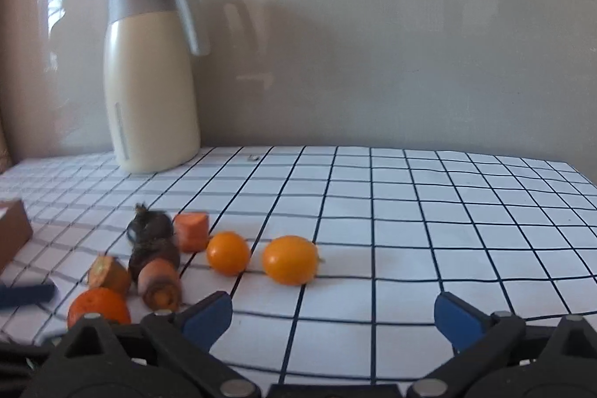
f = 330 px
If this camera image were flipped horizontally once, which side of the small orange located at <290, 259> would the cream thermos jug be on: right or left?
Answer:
right
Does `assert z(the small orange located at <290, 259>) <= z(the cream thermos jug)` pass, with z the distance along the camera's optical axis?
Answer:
yes
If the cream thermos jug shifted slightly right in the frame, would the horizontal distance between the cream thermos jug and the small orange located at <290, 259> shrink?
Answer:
yes
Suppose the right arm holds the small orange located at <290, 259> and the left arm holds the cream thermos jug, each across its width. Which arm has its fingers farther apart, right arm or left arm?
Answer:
left arm
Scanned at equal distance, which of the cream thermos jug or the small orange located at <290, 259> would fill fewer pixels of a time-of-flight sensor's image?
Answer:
the small orange
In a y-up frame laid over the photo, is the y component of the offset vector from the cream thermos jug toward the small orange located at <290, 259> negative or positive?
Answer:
negative
